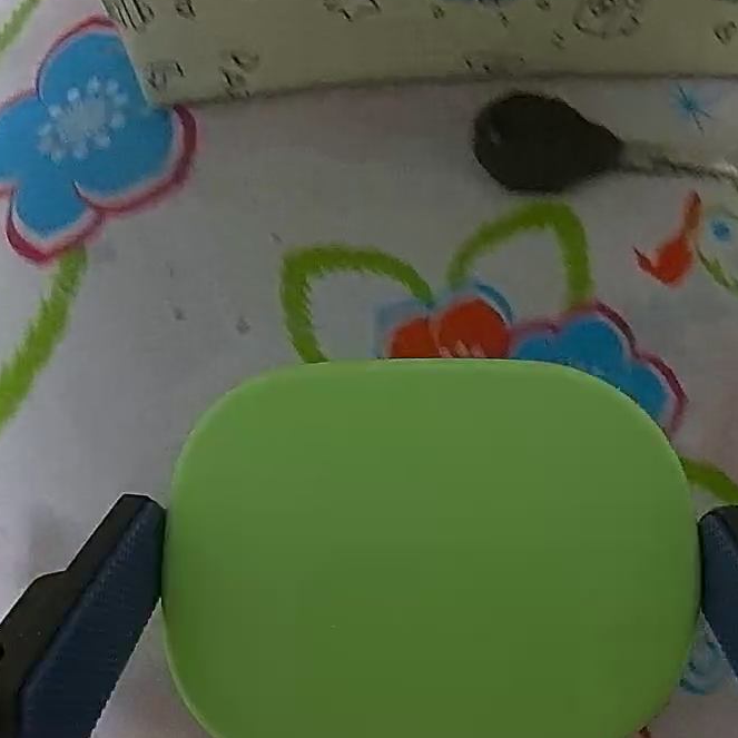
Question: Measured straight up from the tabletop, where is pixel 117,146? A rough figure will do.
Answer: 0.00 m.

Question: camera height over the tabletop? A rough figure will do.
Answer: 0.14 m.

